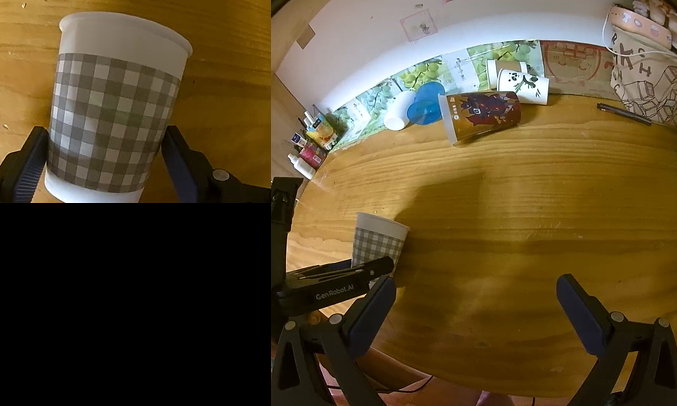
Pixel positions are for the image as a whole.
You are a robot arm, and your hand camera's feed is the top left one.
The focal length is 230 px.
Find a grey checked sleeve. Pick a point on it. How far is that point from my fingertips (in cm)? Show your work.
Where the fingertips would meet: pixel (103, 132), depth ≈ 13.1 cm
Grey checked sleeve: pixel (115, 117), depth ≈ 8.9 cm
Forward = object depth − fingertip depth = 8.9 − 13.1 = -4.2 cm
Right of the fingertips ≈ 0.5 cm
Down from the fingertips ≈ -1.7 cm
Distance = √(forward² + right² + down²) = √((-4.2)² + 0.5² + (-1.7)²) = 4.6 cm
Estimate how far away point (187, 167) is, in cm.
8.0
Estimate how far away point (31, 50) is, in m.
0.151
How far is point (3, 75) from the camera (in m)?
0.144
